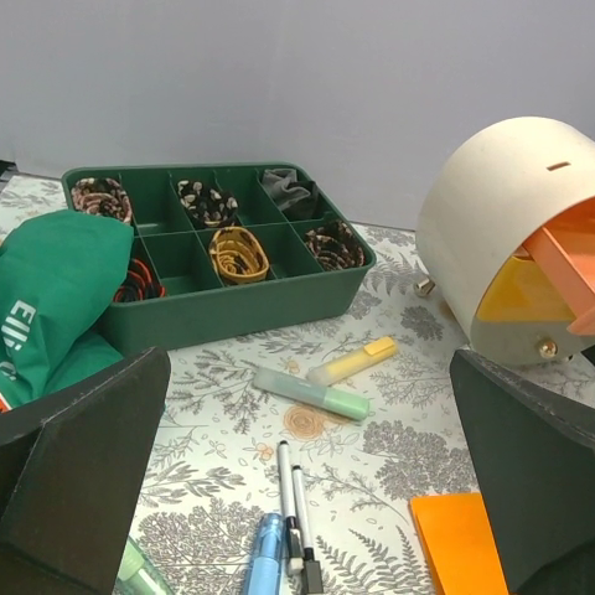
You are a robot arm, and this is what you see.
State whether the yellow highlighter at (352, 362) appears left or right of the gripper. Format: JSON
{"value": "right"}

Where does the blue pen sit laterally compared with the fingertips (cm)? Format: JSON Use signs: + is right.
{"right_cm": -3.5}

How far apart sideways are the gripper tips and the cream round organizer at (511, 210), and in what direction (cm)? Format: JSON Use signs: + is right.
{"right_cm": 18.9}

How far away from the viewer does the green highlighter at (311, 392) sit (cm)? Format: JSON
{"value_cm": 48.2}

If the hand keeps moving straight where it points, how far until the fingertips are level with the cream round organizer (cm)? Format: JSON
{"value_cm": 28.4}

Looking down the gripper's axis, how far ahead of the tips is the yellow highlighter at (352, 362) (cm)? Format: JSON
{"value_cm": 20.6}

